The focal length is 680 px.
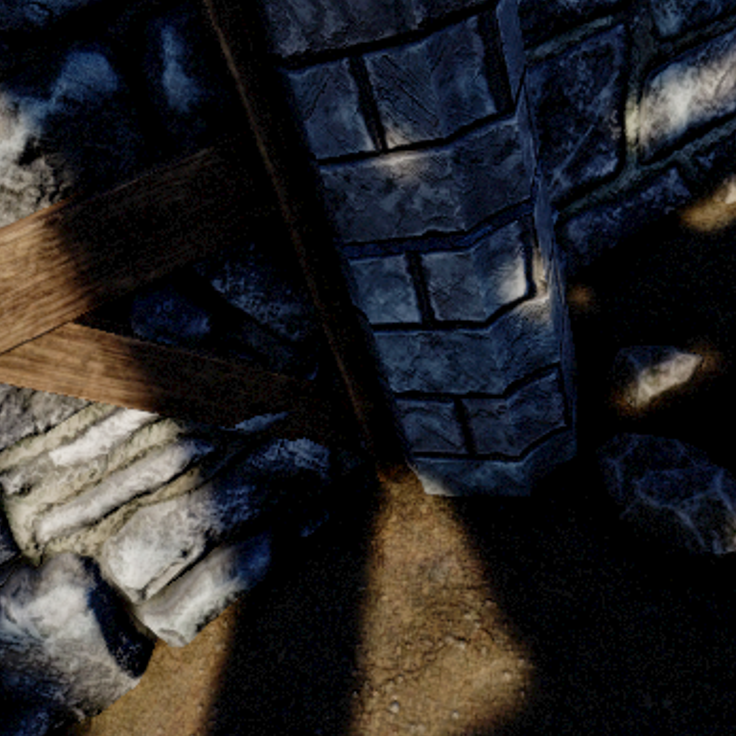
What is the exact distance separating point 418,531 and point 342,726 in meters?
0.56

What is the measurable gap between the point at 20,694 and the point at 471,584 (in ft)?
4.53

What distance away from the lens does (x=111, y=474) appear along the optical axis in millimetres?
2020

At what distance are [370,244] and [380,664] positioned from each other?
3.80 feet

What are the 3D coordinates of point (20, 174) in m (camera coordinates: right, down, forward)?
(-0.86, -0.48, 1.55)

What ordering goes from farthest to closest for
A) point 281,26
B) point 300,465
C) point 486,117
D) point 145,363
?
1. point 300,465
2. point 145,363
3. point 486,117
4. point 281,26

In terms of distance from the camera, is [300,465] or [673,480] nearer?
[673,480]

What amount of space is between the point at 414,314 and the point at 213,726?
51.8 inches

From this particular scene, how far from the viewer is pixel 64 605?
6.70 feet

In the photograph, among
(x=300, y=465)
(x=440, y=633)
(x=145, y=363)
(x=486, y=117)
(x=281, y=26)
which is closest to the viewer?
(x=281, y=26)

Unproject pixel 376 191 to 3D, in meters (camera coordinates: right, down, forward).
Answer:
(0.02, -0.44, 1.63)

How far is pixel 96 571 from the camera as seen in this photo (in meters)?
2.11

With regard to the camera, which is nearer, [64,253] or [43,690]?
[64,253]

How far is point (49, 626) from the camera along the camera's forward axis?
204 centimetres

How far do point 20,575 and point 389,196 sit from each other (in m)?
1.53

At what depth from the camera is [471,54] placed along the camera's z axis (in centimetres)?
144

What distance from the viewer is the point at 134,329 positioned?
184cm

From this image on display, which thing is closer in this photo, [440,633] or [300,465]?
[440,633]

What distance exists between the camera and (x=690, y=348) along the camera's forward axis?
7.56ft

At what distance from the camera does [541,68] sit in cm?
223

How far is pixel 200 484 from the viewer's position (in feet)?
6.99

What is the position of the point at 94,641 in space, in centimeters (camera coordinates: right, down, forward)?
(-83, 80, 213)

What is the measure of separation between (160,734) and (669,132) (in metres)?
2.70
